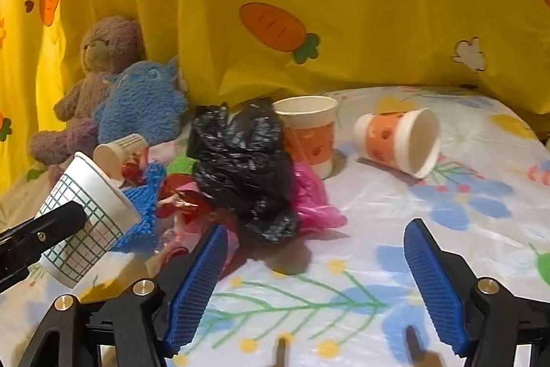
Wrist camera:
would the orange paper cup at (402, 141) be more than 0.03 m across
yep
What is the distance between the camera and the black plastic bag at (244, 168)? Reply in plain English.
The black plastic bag at (244, 168) is at a depth of 0.204 m.
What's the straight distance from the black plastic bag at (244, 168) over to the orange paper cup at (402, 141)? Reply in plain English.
Going straight from the black plastic bag at (244, 168) to the orange paper cup at (402, 141) covers 0.153 m.
